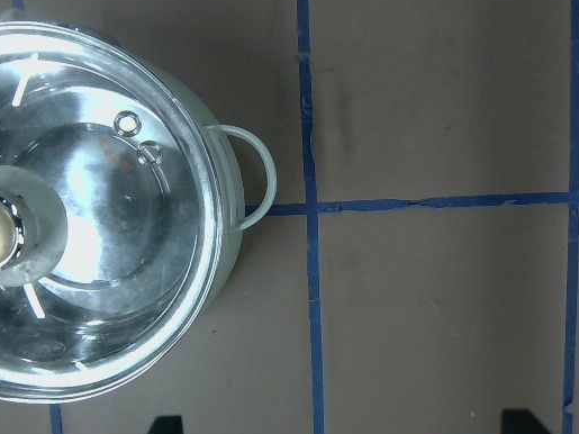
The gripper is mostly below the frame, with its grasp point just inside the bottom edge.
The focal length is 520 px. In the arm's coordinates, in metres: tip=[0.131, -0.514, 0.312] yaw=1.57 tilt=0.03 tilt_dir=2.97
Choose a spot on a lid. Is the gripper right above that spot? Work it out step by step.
Lid: at (81, 220)
Where the gripper would land: (313, 277)
Gap right in the image ≈ -0.181 m
Gap up in the image ≈ 0.056 m
Image right, in the arm's axes = (cos(yaw), sin(yaw)) = (cos(1.57), sin(1.57)) = (0.001, 1.000)
Image up, in the arm's axes = (-sin(yaw), cos(yaw)) = (-1.000, 0.001)
Move = gap right × image right + gap up × image up = -0.181 × (0.001, 1.000) + 0.056 × (-1.000, 0.001) = (-0.056, -0.181) m
Goal = tip + move = (0.131, -0.514) + (-0.056, -0.181) = (0.075, -0.695) m
Length of the move = √((-0.056)² + (-0.181)²) = 0.189 m
Lined up (within 0.02 m)? 0.189 ≥ 0.02, so no
